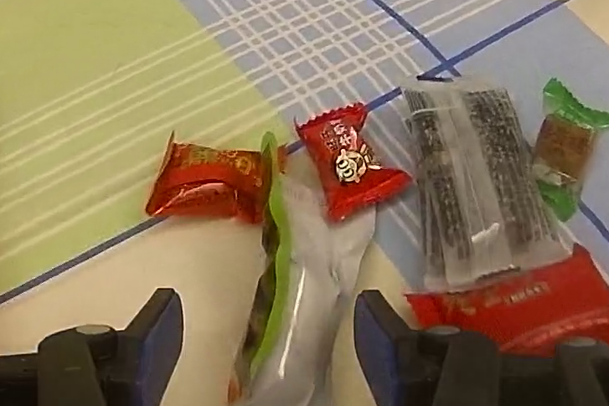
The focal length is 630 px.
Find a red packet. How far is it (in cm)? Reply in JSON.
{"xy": [353, 182], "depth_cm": 20.8}
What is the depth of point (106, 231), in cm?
21.6
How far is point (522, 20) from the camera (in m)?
0.263
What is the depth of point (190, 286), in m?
0.202
